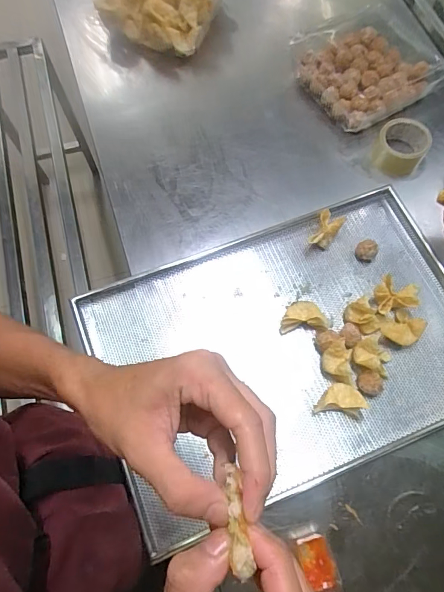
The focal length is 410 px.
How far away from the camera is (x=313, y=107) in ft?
2.869

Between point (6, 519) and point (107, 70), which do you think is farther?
point (107, 70)

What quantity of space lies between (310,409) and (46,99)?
4.374 ft

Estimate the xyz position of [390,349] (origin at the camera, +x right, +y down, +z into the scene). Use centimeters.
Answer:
(28.3, 9.0, 68.2)

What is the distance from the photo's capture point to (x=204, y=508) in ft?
0.704

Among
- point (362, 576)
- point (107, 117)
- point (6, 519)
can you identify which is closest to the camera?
point (6, 519)

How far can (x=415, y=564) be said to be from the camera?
1.923 feet

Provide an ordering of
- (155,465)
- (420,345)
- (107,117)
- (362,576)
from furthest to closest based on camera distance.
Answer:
(107,117)
(420,345)
(362,576)
(155,465)

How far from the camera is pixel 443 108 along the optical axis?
2.986ft

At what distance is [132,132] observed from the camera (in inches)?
40.87

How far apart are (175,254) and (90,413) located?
513 millimetres

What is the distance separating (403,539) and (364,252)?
0.453 metres

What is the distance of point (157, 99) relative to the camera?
99.1cm

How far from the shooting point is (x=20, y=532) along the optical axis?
1.080 ft

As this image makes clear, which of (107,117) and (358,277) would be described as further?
(107,117)

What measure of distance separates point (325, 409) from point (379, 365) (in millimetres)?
112

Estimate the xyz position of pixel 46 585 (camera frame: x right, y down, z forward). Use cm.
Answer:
(-15.7, 25.8, 36.2)

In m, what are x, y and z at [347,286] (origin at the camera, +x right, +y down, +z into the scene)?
(0.222, -0.017, 0.722)

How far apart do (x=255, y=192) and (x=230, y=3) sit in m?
0.570

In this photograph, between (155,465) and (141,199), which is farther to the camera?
(141,199)

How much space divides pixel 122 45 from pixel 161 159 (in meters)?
0.336

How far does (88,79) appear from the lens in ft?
3.298

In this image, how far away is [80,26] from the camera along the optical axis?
3.087 ft
